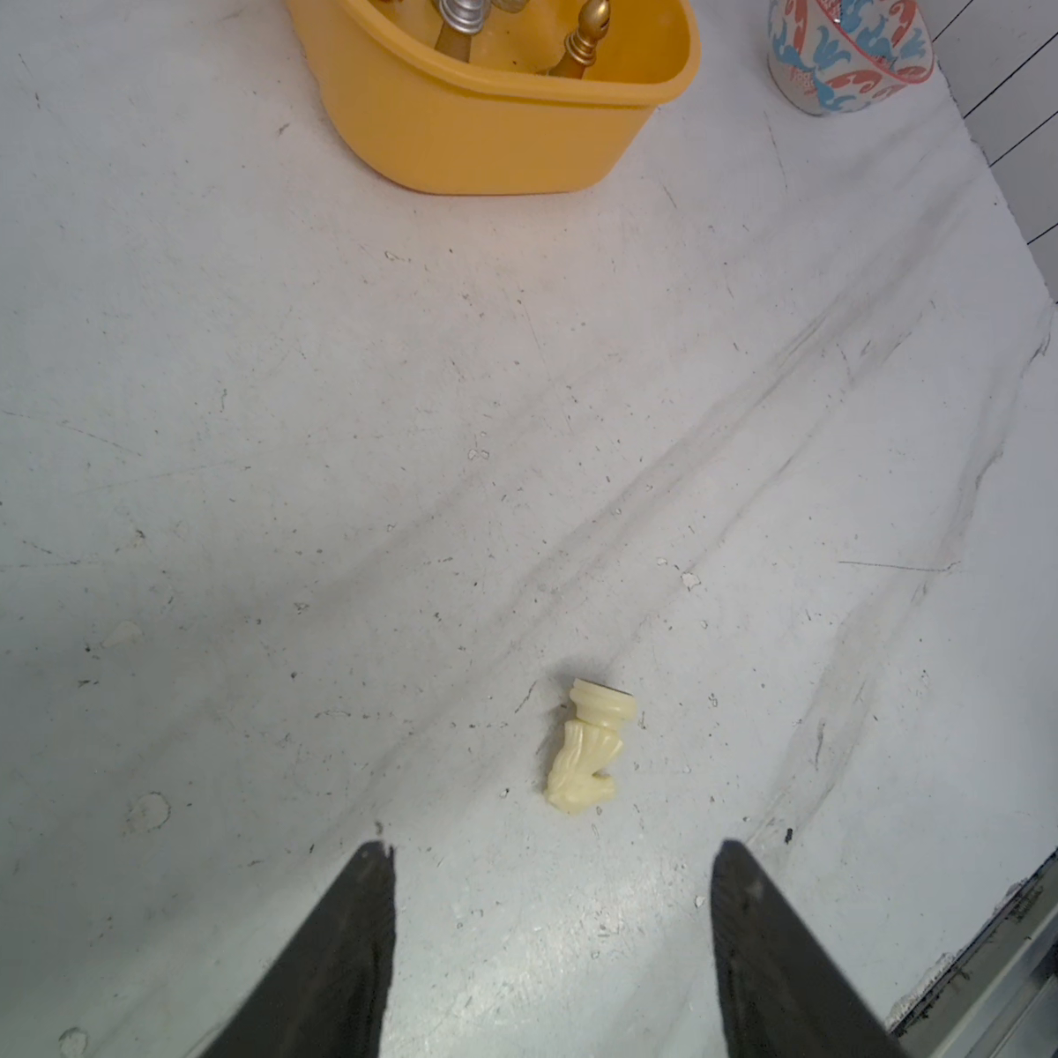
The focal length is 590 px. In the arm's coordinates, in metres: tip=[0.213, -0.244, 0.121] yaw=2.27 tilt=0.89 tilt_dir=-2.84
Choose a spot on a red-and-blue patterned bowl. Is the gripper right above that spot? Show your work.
Red-and-blue patterned bowl: at (846, 55)
Spot straight below the gripper: (391, 811)
Offset right in the image ≈ 0.221 m
Offset up in the image ≈ 0.376 m
Image right, in the arm's axes = (cos(yaw), sin(yaw)) = (cos(2.27), sin(2.27)) = (-0.644, 0.765)
Image up, in the arm's axes = (-sin(yaw), cos(yaw)) = (-0.765, -0.644)
Move = offset right × image right + offset up × image up = 0.221 × (-0.644, 0.765) + 0.376 × (-0.765, -0.644) = (-0.430, -0.073) m
Goal = tip + move = (0.213, -0.244) + (-0.430, -0.073) = (-0.217, -0.317) m
Distance to move = √((-0.430)² + (-0.073)²) = 0.436 m
Lined up (within 0.02 m)? 0.436 ≥ 0.02, so no
